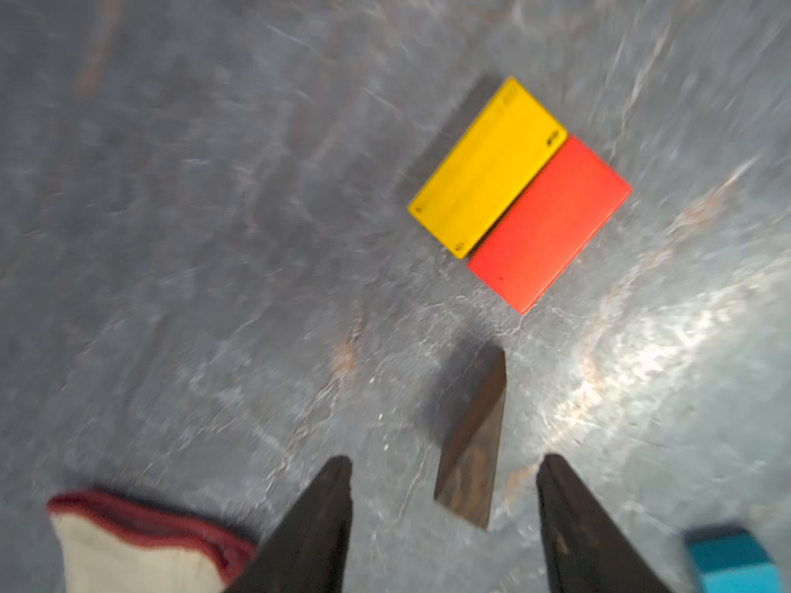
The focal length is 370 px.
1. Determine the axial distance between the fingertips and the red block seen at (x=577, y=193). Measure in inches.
Ignoring sideways offset, the red block seen at (x=577, y=193) is ahead of the fingertips along the tool axis by 2.8 inches.
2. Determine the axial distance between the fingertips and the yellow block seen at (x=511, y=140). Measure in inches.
Ignoring sideways offset, the yellow block seen at (x=511, y=140) is ahead of the fingertips along the tool axis by 3.1 inches.
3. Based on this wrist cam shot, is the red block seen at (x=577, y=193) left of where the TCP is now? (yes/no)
no
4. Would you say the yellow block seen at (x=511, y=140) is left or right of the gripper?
The lateral correction needed for the yellow block seen at (x=511, y=140) is to the right.
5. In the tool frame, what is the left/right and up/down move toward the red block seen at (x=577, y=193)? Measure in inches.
The in-plane displacement from the gripper axis to the red block seen at (x=577, y=193) amounts to 2.0 inches right and 2.0 inches up.
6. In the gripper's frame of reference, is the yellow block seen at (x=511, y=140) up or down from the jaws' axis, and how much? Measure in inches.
In the gripper frame, the vertical correction needed to align with the yellow block seen at (x=511, y=140) is 2.6 inches up.
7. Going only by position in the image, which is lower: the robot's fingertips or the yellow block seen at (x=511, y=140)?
In the image, the robot's fingertips appear lower than the yellow block seen at (x=511, y=140).
